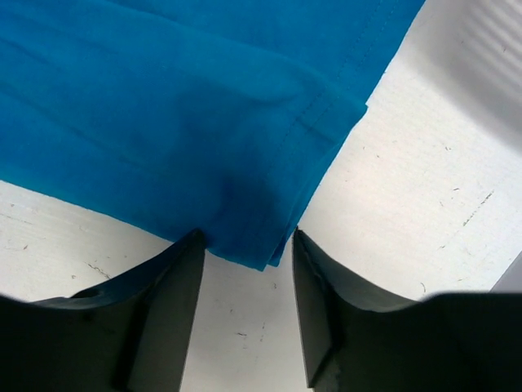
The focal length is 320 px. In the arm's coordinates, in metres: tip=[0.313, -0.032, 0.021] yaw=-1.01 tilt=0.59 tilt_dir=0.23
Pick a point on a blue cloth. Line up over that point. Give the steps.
Blue cloth: pixel (173, 118)
Going straight down, the gripper lands at: (245, 230)
Error right in the image ≈ -0.030 m
Error up in the image ≈ 0.054 m
Image right, in the arm's axes = (cos(yaw), sin(yaw)) = (cos(-1.01), sin(-1.01)) = (0.532, -0.847)
Image up, in the arm's axes = (-sin(yaw), cos(yaw)) = (0.847, 0.532)
Move = error right × image right + error up × image up = -0.030 × (0.532, -0.847) + 0.054 × (0.847, 0.532) = (0.030, 0.054) m
Goal = tip + move = (0.313, -0.032) + (0.030, 0.054) = (0.343, 0.022) m
Distance to move = √(0.030² + 0.054²) = 0.062 m
Lined up to begin with (within 0.02 m)? 0.062 ≥ 0.02, so no
